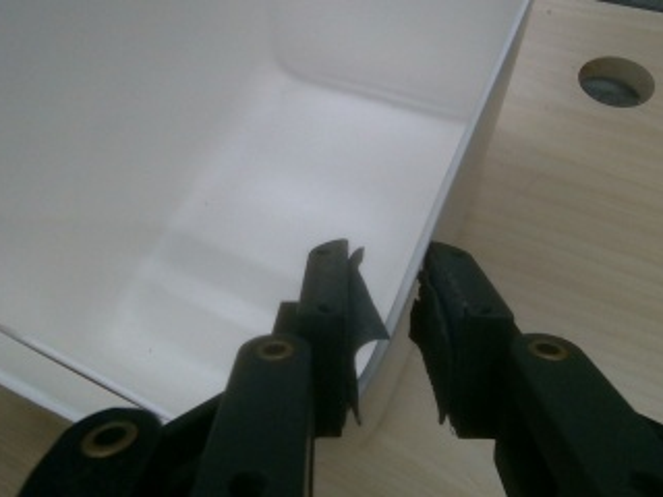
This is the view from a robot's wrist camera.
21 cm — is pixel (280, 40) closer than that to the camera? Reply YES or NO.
NO
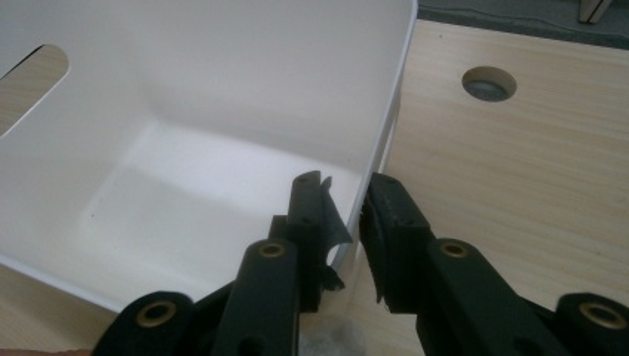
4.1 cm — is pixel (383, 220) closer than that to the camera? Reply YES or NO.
NO
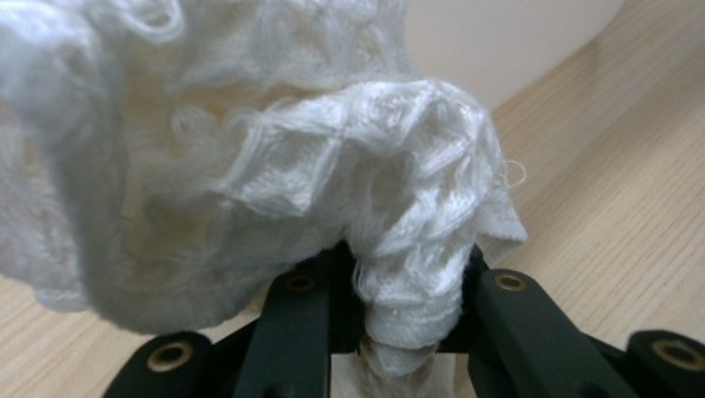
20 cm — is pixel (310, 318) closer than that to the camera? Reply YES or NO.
YES
